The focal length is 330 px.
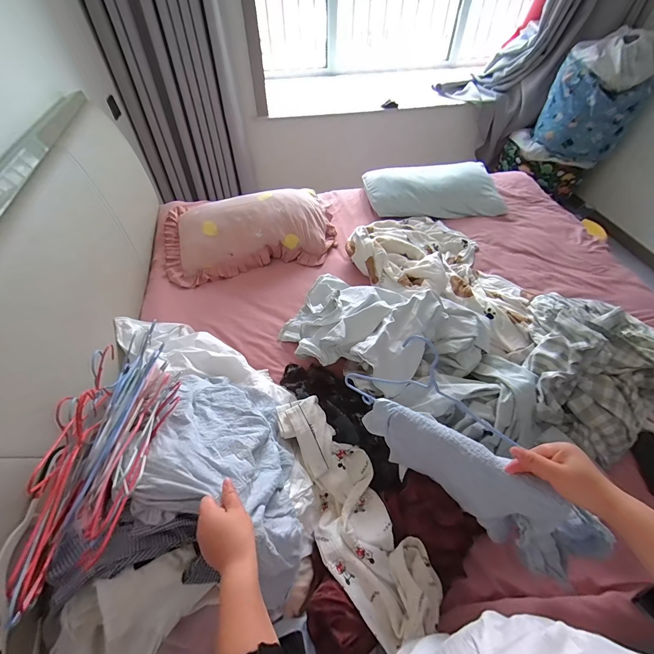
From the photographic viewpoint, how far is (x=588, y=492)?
1.377ft

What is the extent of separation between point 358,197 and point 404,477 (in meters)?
1.428

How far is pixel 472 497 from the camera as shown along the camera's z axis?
0.609 metres

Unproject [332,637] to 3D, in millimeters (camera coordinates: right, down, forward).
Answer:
(9, 547, 581)

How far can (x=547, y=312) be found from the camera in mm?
1027

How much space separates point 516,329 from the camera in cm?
107.7

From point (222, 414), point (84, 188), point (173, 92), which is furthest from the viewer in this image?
point (173, 92)

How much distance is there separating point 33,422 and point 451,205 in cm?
174.2

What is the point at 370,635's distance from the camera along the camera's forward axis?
58.7cm

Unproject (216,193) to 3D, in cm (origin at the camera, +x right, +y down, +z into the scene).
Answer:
(-77.4, -93.7, 231.6)

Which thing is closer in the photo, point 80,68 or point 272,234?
point 272,234

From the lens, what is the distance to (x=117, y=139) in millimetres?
1390

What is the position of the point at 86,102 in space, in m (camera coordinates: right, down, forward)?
(-0.920, -0.858, 1.261)

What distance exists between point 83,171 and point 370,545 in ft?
4.332

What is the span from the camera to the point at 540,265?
141.9cm

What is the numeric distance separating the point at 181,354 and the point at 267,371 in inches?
10.35

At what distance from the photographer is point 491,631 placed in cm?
35.7

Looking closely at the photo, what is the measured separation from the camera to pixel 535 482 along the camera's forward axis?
0.488 m

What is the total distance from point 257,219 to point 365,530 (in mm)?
1116

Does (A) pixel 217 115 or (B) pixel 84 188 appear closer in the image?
(B) pixel 84 188

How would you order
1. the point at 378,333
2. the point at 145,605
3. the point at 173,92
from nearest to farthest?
the point at 145,605, the point at 378,333, the point at 173,92

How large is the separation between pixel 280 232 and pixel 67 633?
1210mm
